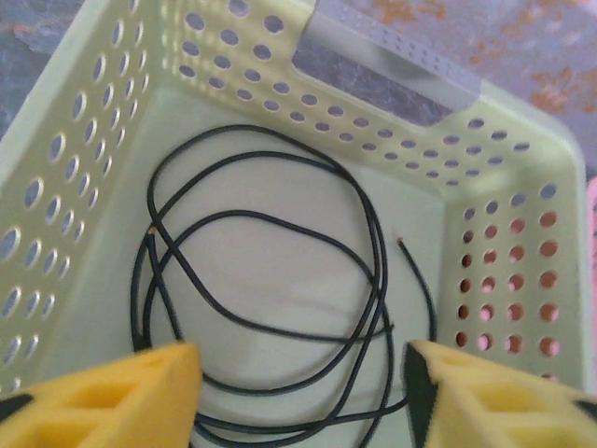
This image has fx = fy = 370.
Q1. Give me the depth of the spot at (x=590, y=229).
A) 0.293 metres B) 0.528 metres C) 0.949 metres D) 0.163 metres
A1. D

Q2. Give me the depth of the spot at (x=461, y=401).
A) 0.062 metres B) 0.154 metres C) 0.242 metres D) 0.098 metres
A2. A

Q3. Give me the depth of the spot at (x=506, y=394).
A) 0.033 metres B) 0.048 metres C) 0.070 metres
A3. C

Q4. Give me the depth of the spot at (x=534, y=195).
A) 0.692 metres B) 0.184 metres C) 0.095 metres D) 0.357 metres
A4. B

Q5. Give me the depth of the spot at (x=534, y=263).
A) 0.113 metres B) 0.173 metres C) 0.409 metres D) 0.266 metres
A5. B

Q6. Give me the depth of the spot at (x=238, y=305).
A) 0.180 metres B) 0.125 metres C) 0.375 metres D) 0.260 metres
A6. A

